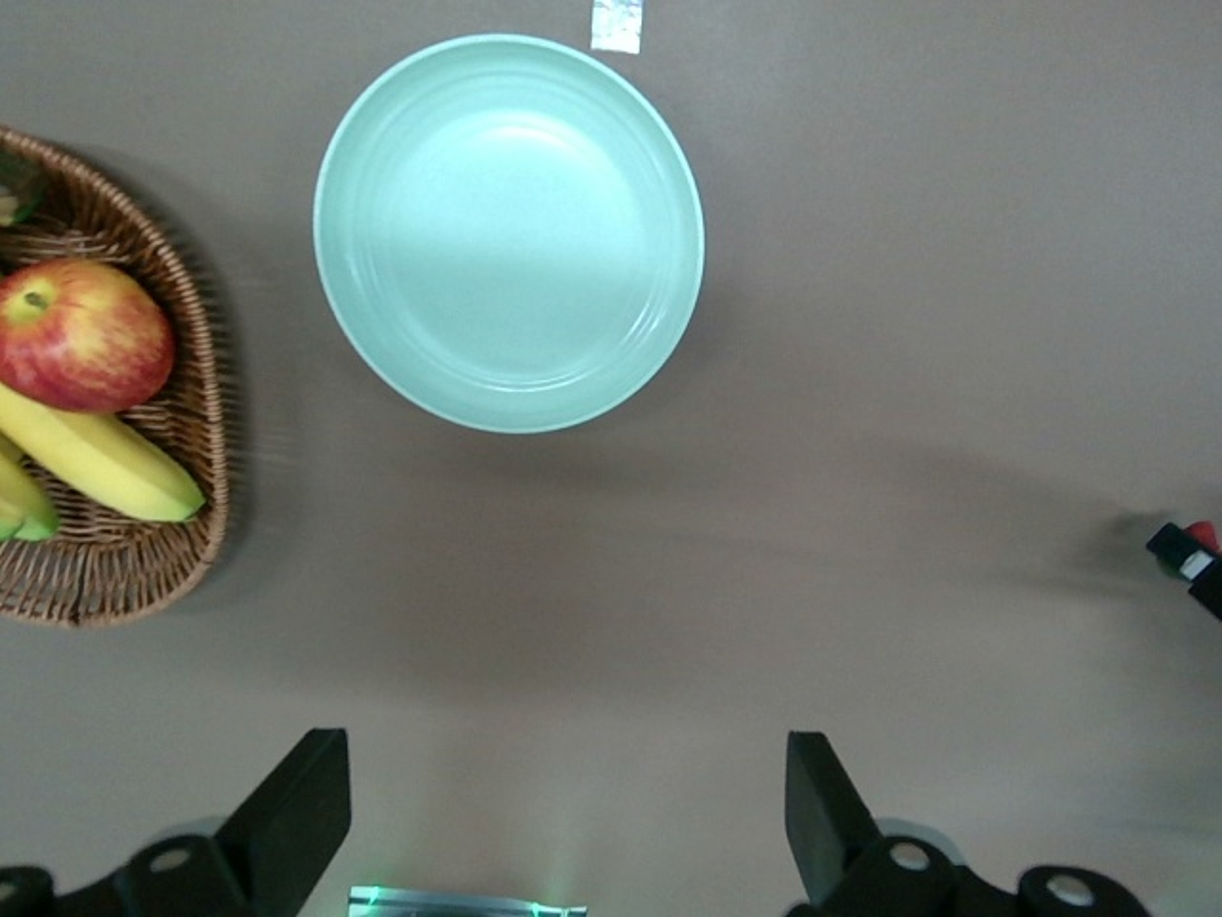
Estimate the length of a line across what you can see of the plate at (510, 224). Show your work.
True span ≈ 19.8 cm
Edge pixels: (314, 233), (703, 233)
Span in the image = 703 - 314 = 389 px
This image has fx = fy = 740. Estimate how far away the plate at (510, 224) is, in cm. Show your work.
Depth = focal length × true span / span in the image = 740 × 19.8 / 389 = 37.7 cm
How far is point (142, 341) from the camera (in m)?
0.36
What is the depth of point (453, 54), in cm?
34.7
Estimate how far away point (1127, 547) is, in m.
0.50
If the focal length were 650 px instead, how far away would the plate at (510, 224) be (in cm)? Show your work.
Depth = focal length × true span / span in the image = 650 × 19.8 / 389 = 33.1 cm
